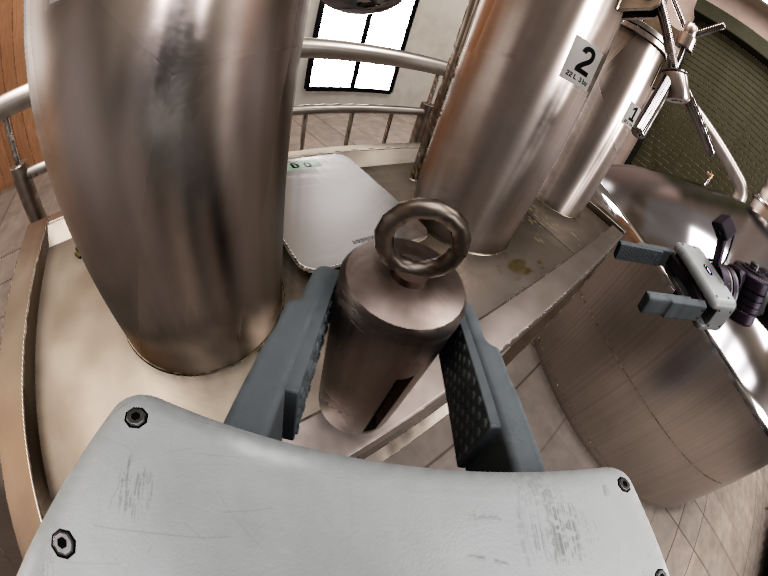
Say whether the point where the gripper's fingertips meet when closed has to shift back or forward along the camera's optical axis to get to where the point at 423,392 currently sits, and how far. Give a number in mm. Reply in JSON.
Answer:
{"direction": "forward", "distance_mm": 89}

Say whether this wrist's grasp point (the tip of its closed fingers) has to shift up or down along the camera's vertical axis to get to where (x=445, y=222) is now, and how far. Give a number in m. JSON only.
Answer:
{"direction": "up", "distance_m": 0.022}

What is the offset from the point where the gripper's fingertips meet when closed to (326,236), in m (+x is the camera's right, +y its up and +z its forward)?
(-0.063, 0.057, 0.174)

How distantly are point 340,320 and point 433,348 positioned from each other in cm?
3.4

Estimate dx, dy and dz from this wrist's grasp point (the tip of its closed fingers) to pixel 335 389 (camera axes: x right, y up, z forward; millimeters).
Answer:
(-26, -45, -6)

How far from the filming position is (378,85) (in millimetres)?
3394

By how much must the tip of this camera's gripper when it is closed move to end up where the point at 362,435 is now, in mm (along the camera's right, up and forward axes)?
(-18, -99, 54)

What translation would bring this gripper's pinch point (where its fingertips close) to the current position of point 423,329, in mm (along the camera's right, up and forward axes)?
(9, -10, -50)

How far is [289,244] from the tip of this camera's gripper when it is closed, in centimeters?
18.7

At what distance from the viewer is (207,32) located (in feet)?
0.229

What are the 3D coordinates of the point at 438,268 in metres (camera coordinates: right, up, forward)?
(0.018, 0.006, 0.103)

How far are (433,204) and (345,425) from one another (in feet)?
0.436

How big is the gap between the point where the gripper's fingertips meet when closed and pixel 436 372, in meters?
0.130

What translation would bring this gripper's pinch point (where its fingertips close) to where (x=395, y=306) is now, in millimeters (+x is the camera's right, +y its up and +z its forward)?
(0, -3, -48)

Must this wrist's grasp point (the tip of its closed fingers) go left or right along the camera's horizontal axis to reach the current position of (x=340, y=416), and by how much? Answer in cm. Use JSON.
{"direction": "left", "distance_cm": 2.7}

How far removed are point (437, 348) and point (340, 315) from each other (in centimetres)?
3.6

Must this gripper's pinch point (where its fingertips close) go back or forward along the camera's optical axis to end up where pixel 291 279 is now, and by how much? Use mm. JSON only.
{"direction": "forward", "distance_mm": 148}

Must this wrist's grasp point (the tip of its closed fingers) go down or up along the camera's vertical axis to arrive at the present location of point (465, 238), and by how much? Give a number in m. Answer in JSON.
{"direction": "up", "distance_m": 0.018}

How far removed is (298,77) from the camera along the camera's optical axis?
2.764 meters

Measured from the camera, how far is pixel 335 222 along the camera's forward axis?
339 mm
